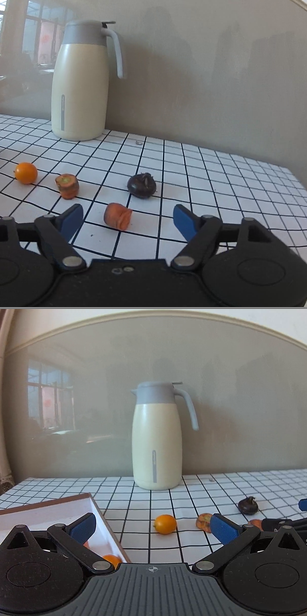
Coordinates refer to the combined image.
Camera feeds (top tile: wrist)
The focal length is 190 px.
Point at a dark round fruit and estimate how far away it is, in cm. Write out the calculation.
Position in the image: (142, 185)
Endpoints: (128, 191), (155, 181)
Size in the image = √((155 - 128)² + (191 - 181)²) = 29 px
True size ≈ 4.2 cm
Distance = focal length · true size / size in the image = 190 · 4.2 / 29 = 27.5 cm
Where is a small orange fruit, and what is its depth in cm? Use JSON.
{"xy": [26, 173], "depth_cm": 25.4}
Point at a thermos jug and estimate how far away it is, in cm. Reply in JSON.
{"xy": [78, 86], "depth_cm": 35.8}
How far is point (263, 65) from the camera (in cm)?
36.6
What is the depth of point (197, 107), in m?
0.461
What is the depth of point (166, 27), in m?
0.380
